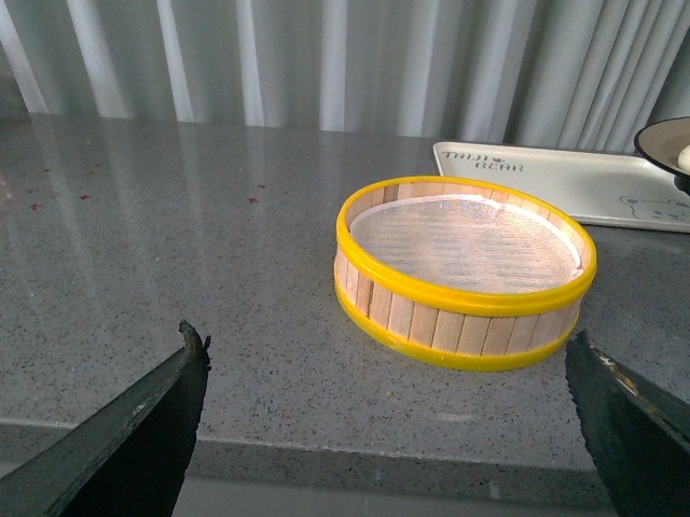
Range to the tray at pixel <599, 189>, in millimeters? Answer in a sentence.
The depth of the tray at pixel <599, 189> is 648 millimeters.
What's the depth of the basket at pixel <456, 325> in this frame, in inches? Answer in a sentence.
Measured from the camera, the basket at pixel <456, 325> is 11.7 inches away.
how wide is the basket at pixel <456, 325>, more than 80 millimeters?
yep
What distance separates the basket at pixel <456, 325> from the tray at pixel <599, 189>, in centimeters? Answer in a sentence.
The vector from the basket at pixel <456, 325> to the tray at pixel <599, 189> has a length of 49.5 centimeters.
